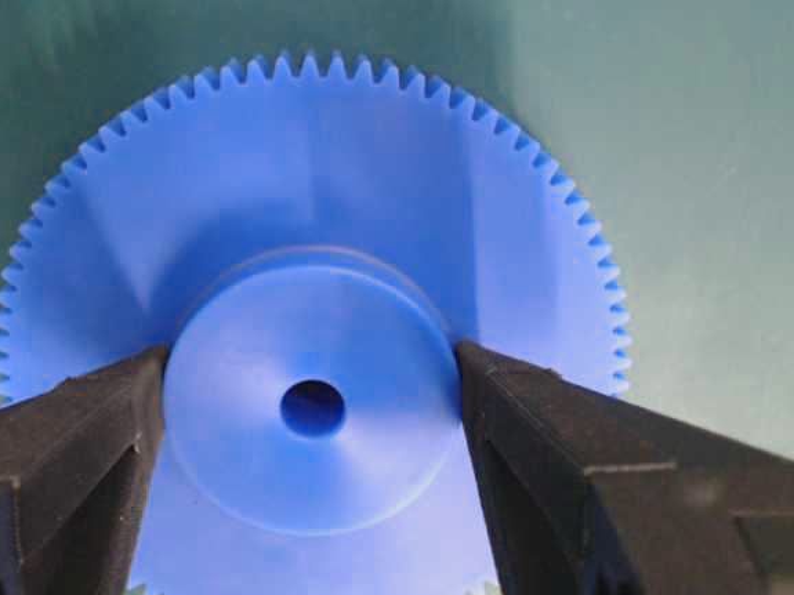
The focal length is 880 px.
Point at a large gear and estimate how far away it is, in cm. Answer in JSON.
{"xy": [310, 180], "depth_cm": 15.9}
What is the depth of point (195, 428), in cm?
16.5
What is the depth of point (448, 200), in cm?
16.1
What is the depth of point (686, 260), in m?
0.180
